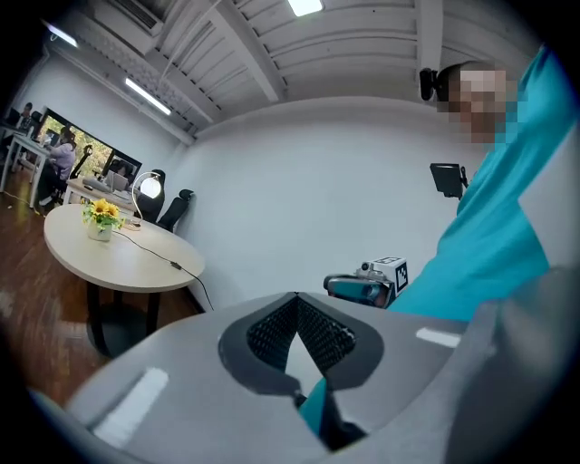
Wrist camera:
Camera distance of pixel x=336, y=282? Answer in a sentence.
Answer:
I'd estimate 21.4 cm.
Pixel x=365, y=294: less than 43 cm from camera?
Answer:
yes
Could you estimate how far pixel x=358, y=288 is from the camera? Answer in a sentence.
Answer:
It's roughly 21.6 cm from the lens.
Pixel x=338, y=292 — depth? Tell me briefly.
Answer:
Maybe 21.2 cm.
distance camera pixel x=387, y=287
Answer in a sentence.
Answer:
It's about 22.5 cm away.
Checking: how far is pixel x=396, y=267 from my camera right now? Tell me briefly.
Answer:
Somewhere near 23.8 cm.
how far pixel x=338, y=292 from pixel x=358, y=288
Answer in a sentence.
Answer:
My estimate is 3.9 cm.
